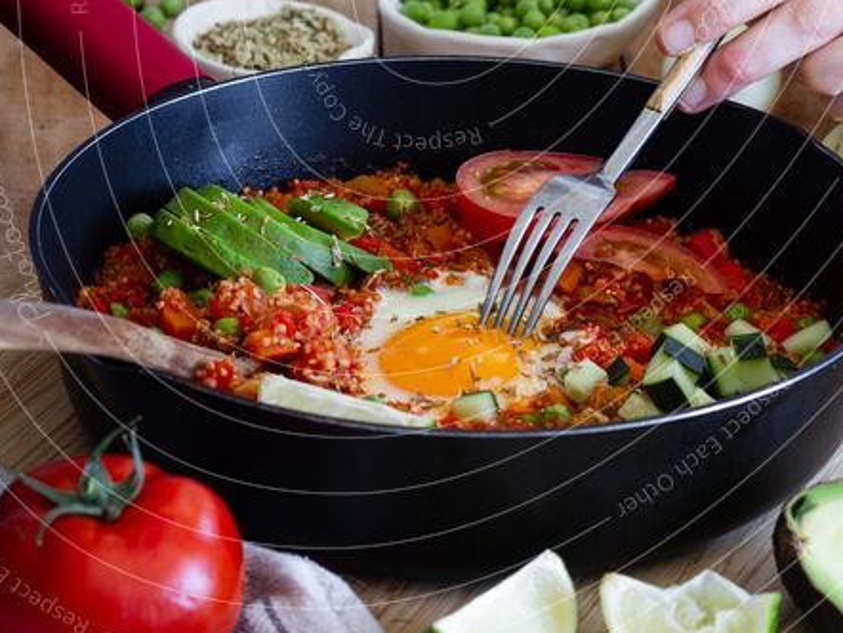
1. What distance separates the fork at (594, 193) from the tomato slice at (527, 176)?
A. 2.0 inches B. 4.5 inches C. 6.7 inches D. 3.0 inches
A
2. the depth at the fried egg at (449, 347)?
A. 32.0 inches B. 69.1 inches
A
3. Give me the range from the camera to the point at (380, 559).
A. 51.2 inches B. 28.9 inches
B
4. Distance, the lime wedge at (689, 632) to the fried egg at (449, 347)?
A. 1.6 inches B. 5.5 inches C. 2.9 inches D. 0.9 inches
B
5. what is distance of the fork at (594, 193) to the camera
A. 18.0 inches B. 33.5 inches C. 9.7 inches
B
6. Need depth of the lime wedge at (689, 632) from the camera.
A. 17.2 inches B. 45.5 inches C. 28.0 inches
C
